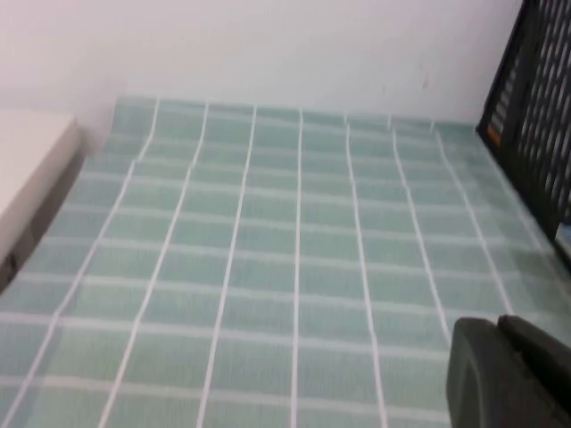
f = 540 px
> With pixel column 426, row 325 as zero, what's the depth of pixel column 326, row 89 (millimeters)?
The gap is 228mm.
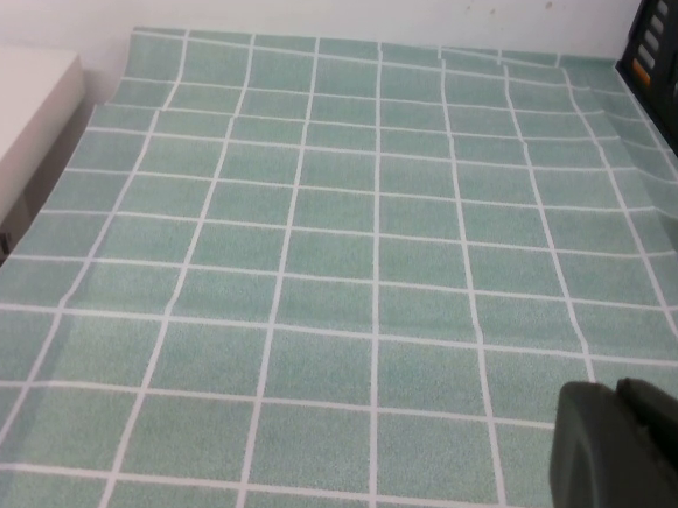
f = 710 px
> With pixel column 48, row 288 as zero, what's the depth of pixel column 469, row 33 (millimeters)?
The gap is 229mm.
